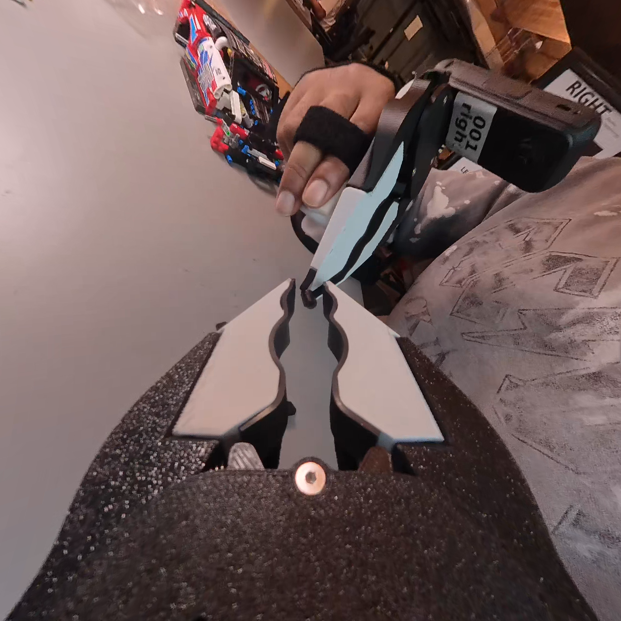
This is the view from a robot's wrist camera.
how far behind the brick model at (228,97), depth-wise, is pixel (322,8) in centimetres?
233.9 centimetres
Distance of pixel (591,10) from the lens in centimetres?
283.9 centimetres
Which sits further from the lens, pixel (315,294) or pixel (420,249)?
pixel (420,249)
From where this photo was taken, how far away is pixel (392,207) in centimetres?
18.7 centimetres
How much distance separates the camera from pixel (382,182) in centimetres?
15.2 centimetres
